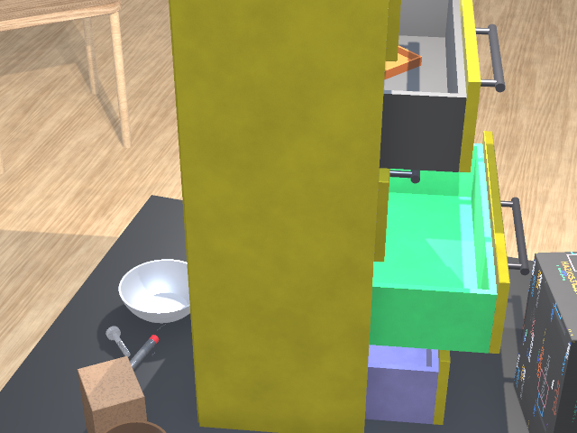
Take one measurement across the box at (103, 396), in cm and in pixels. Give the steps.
True span ≈ 7.3 cm
Opposite edges: (82, 402), (140, 387)
Span in pixels = √((140 - 82)² + (402 - 387)²) = 60 px
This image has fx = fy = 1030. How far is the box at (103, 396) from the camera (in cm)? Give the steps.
Depth = focal length · true span / span in pixels = 1030 · 7.3 / 60 = 125.3 cm
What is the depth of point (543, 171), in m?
2.98
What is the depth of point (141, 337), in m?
1.42
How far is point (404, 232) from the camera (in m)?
1.39
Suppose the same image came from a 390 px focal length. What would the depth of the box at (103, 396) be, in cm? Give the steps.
Depth = focal length · true span / span in pixels = 390 · 7.3 / 60 = 47.5 cm
